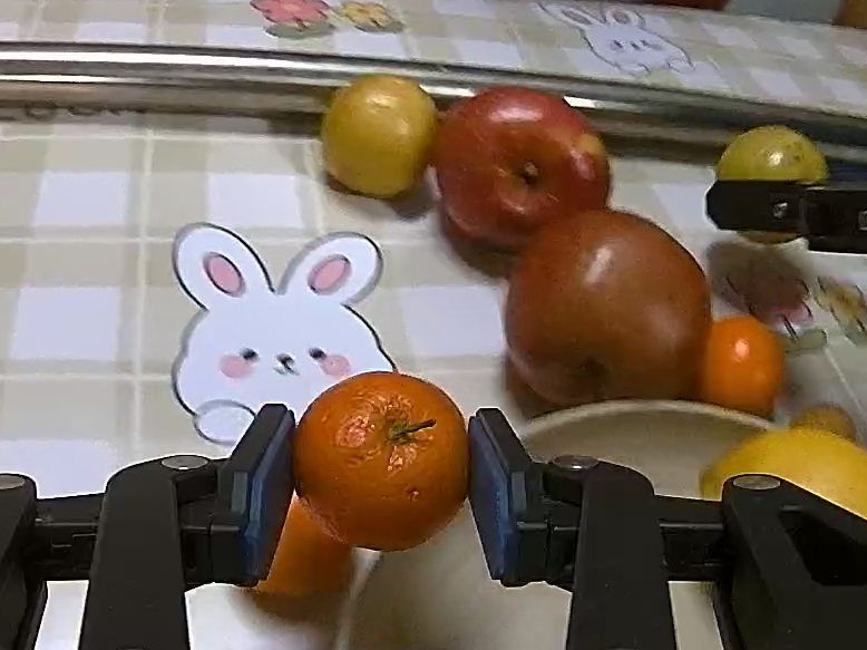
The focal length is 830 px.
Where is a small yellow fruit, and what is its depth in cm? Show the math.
Pixel: (377, 135)
Edge pixels: (360, 193), (392, 76)
Size in the image = sqrt((392 - 360)^2 + (193 - 76)^2) = 121 px
Actual size: about 4.6 cm
Distance = focal length * actual size / size in the image = 830 * 4.6 / 121 = 31.6 cm
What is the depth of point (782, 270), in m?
0.332
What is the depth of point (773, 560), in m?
0.071
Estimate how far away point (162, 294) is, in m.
0.271
